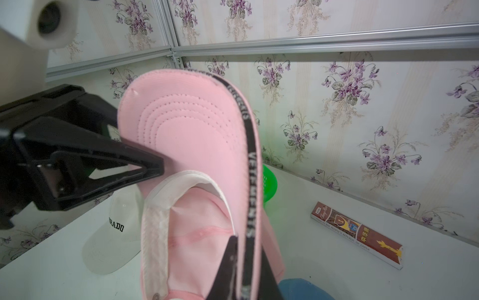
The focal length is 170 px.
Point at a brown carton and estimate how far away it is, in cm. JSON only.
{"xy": [357, 234], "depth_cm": 39.9}
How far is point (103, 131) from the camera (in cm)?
14.9
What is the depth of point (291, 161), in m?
0.62
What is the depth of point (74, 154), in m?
0.11
